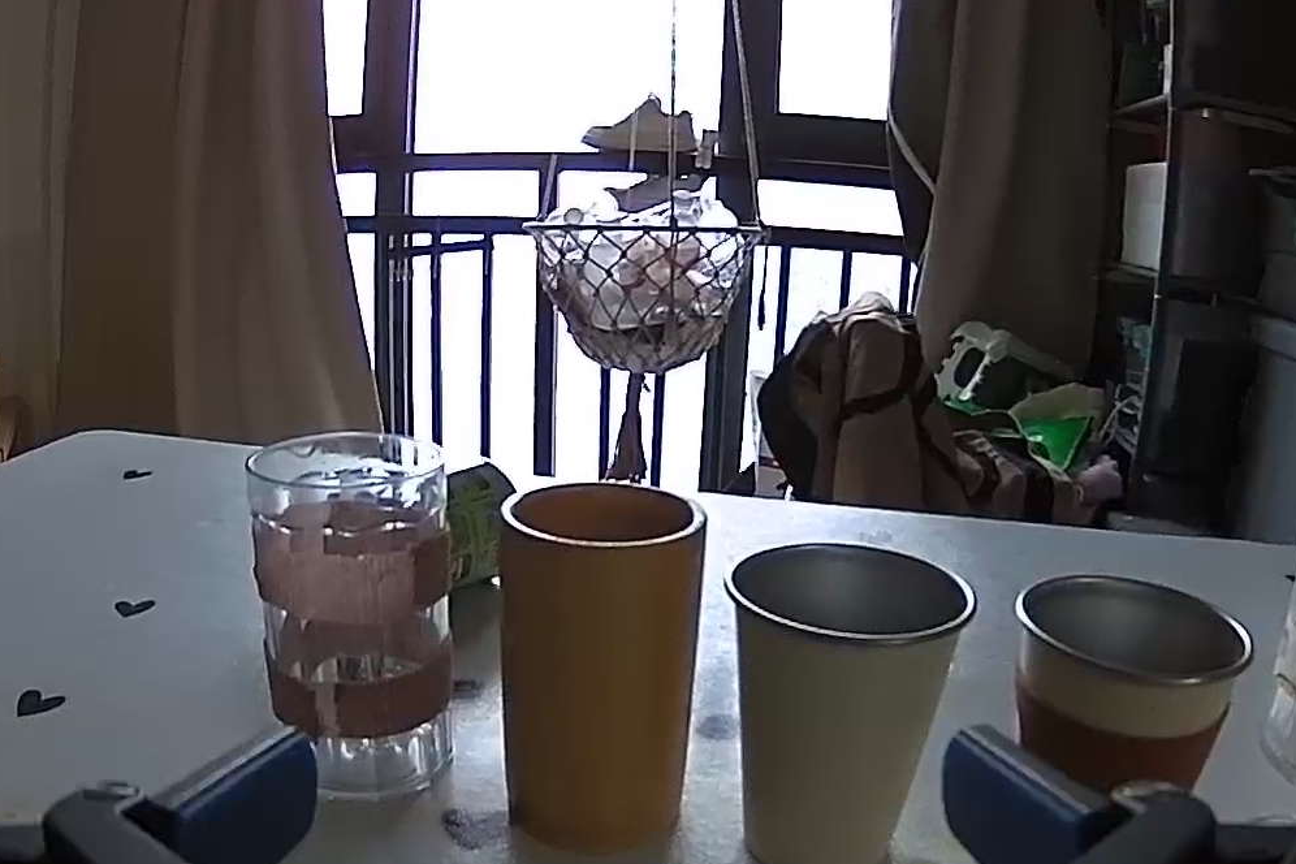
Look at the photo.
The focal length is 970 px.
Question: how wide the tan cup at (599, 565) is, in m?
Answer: 0.065 m wide.

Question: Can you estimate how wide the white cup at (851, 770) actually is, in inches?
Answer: Approximately 2.6 in.

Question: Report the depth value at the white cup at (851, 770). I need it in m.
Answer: Estimated at 0.302 m.

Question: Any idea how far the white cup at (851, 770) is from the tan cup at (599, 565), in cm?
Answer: Estimated: 10.6 cm.

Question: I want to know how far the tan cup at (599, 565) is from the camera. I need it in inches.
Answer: Its depth is about 11.9 in.

